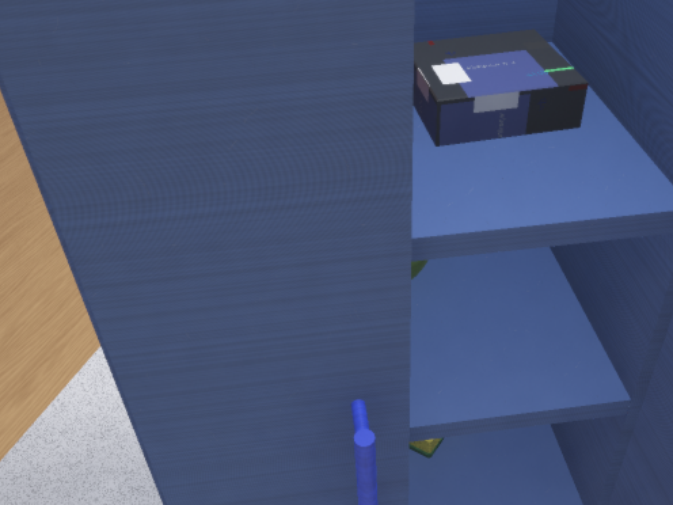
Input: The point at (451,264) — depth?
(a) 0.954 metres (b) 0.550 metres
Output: b
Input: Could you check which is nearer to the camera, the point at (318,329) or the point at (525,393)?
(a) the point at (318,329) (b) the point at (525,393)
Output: a
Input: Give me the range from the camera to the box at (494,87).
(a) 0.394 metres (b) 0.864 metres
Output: a
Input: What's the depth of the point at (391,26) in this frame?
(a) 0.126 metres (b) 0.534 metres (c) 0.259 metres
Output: c
